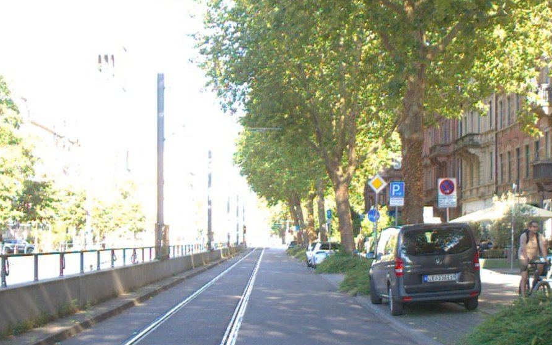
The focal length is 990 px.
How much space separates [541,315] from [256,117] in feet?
115

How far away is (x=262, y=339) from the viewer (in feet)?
56.3

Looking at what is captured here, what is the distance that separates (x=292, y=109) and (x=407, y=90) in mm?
20899

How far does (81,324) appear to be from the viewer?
18636mm

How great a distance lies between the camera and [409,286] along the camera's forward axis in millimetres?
20840

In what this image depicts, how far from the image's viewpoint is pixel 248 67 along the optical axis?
4599cm

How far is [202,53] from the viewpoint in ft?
149

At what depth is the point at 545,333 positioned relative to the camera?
1157cm

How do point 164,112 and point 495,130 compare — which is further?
point 495,130

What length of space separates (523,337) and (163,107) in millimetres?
25101

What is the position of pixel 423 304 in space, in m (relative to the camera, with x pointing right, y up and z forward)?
(3.09, -2.63, 20.73)

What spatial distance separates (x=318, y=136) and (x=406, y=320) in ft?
93.2

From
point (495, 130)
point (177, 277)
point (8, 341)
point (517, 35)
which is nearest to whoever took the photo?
point (8, 341)

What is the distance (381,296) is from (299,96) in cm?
2486

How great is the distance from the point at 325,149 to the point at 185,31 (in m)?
9.19

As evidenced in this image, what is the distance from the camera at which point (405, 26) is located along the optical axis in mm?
29720

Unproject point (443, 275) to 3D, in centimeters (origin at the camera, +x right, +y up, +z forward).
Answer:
(351, -207, 2080)

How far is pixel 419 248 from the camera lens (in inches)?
824

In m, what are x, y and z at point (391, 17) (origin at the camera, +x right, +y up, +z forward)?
(2.84, 3.64, 24.81)

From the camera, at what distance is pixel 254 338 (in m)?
17.3

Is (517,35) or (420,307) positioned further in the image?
(517,35)

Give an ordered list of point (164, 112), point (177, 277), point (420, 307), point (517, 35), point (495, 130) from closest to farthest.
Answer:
point (420, 307) → point (517, 35) → point (164, 112) → point (177, 277) → point (495, 130)

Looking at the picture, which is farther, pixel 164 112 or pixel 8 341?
pixel 164 112
